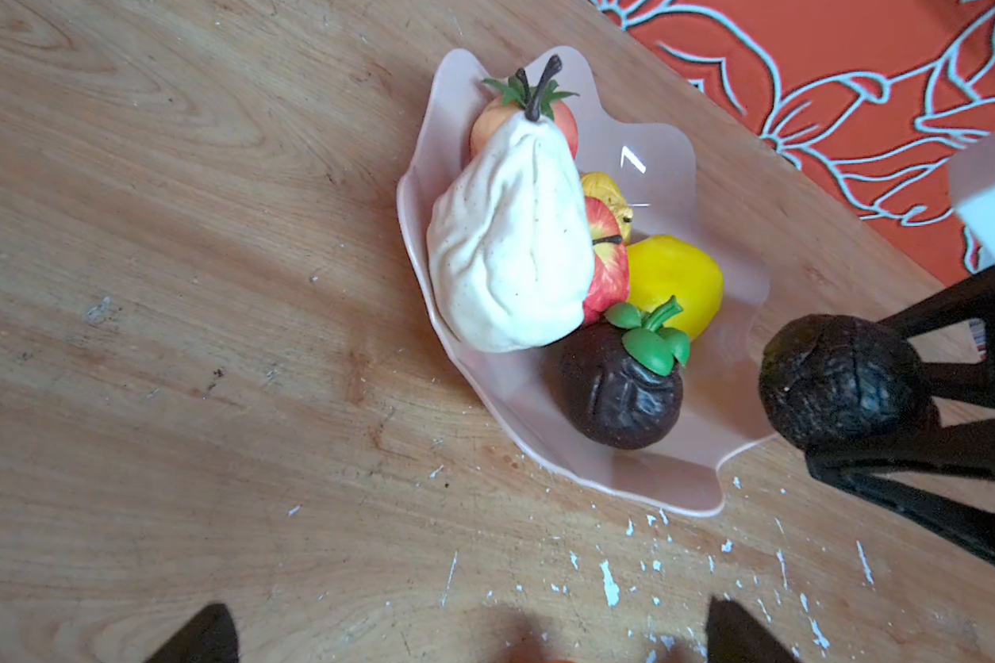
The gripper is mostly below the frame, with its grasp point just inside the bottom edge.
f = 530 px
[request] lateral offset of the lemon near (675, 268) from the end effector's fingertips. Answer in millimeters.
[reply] 115 mm right
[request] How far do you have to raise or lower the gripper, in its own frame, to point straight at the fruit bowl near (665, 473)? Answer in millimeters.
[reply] 86 mm down
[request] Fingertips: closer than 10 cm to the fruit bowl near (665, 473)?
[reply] no
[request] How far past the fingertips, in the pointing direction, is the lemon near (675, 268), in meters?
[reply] 0.211 m
